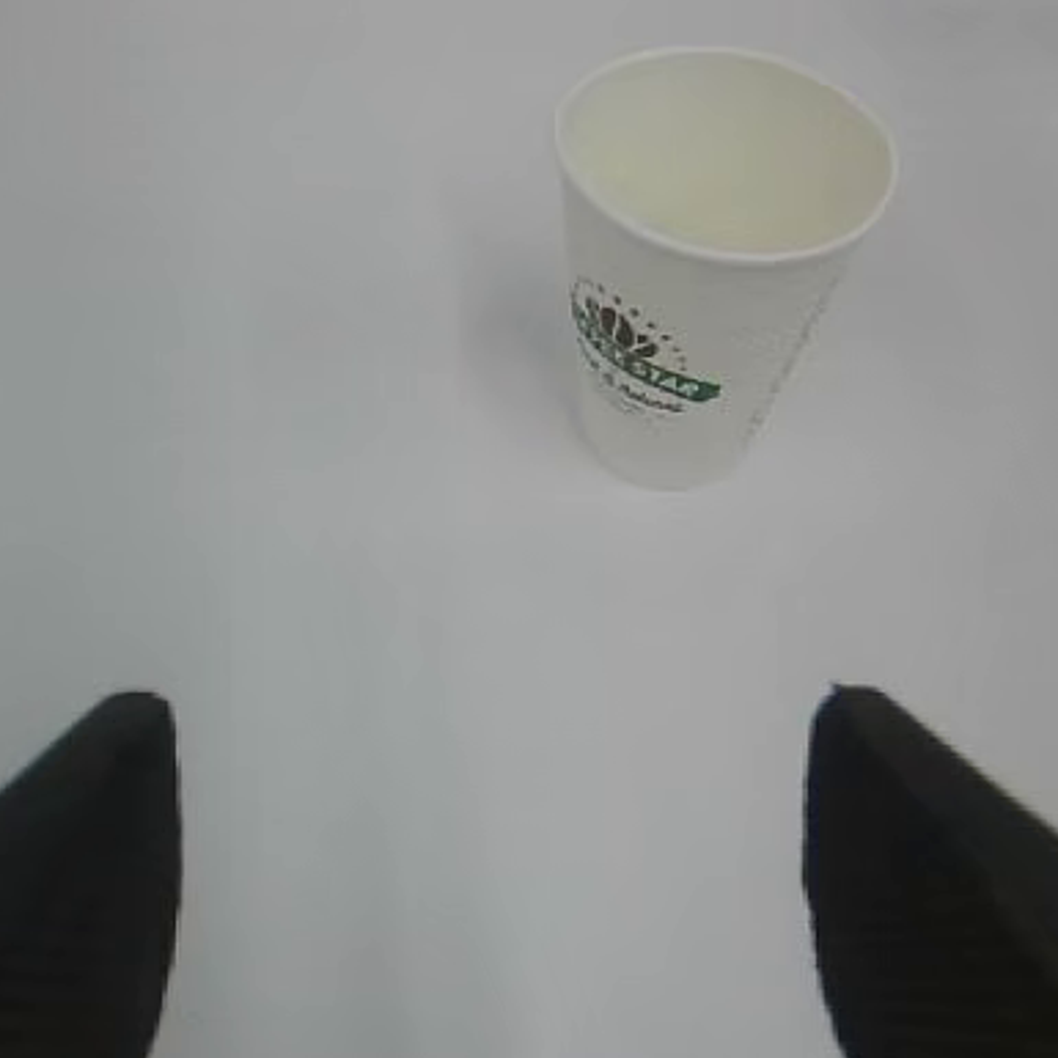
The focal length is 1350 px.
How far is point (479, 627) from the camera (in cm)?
40.3
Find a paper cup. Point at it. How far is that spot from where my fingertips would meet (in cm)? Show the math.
Where the fingertips would meet: pixel (493, 791), depth ≈ 12.0 cm
Paper cup: pixel (715, 276), depth ≈ 34.0 cm
Forward = object depth - fingertip depth = 34.0 - 12.0 = 22.0 cm
Right of the fingertips ≈ 6.0 cm
Down from the fingertips ≈ -7.2 cm
Total distance = √(forward² + right² + down²) = √(22.0² + 6.0² + (-7.2)²) = 23.9 cm
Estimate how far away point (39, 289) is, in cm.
48.5
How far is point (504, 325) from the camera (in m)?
0.478
